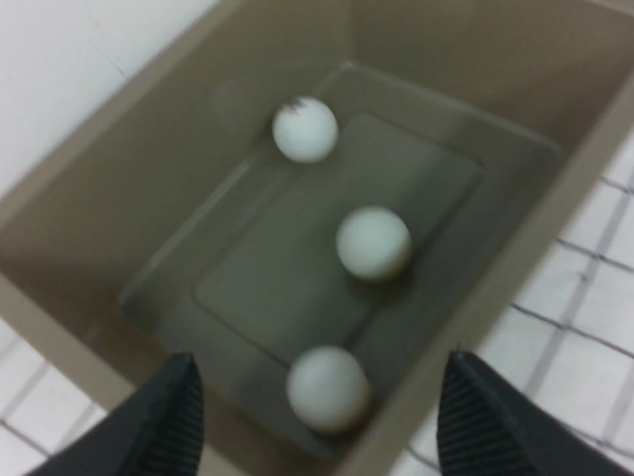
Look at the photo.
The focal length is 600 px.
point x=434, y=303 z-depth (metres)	0.32
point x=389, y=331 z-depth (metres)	0.32
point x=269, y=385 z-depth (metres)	0.31
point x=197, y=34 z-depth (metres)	0.32
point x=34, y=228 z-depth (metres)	0.29
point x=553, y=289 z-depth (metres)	0.32
